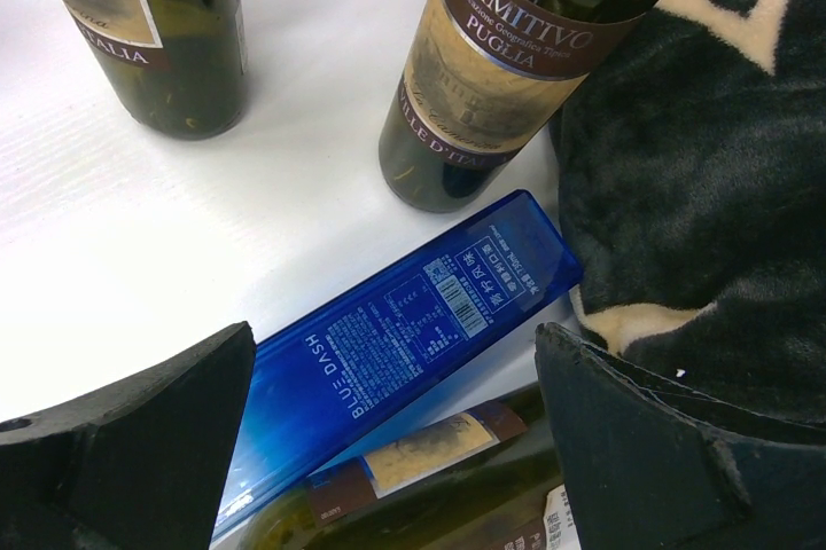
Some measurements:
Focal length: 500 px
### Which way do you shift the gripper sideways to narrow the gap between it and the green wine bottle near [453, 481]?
Right.

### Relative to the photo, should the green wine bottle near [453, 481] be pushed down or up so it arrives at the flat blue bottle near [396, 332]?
Up.

